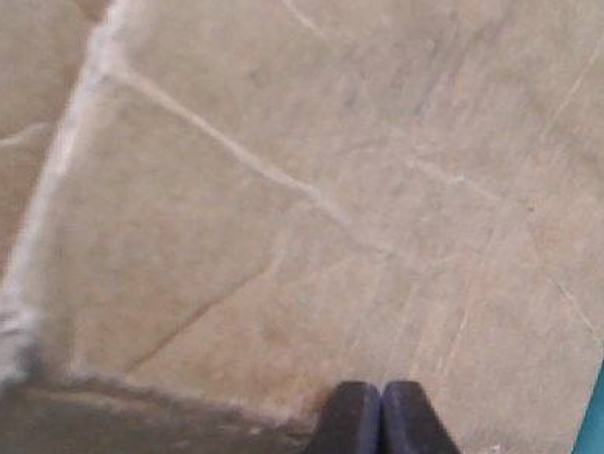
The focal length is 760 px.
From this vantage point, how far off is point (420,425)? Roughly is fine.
100 mm
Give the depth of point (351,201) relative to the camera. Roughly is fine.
112 mm
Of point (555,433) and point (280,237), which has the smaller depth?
Point (280,237)
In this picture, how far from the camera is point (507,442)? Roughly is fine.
182 mm
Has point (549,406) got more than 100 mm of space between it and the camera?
Yes
